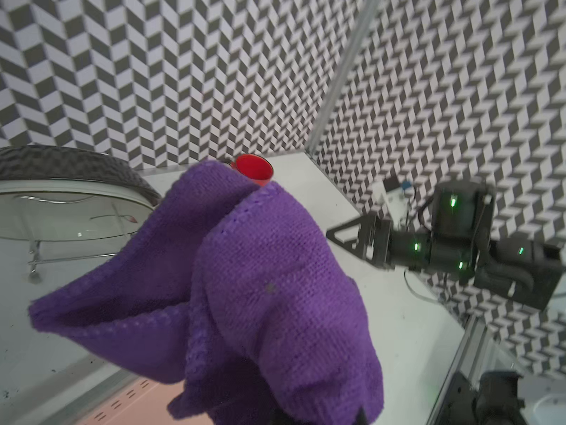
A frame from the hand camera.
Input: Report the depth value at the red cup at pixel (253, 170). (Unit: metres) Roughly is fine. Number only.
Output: 0.60
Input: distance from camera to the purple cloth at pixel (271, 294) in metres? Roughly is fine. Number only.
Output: 0.07
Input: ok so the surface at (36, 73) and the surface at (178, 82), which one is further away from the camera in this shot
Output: surface at (178, 82)
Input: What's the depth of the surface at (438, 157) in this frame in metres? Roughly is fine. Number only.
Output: 0.61
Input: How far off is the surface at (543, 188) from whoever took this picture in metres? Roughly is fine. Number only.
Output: 0.49
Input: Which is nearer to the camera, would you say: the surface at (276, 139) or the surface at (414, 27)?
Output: surface at (414, 27)
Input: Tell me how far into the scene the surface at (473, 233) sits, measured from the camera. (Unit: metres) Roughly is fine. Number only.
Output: 0.28
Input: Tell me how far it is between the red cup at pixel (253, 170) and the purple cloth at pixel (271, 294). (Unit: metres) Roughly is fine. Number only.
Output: 0.54
